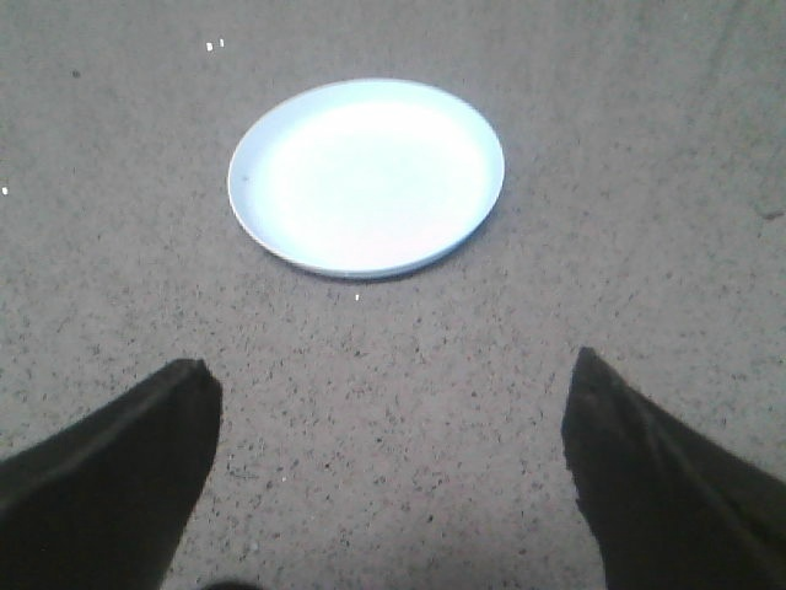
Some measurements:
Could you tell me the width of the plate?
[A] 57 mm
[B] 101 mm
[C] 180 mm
C

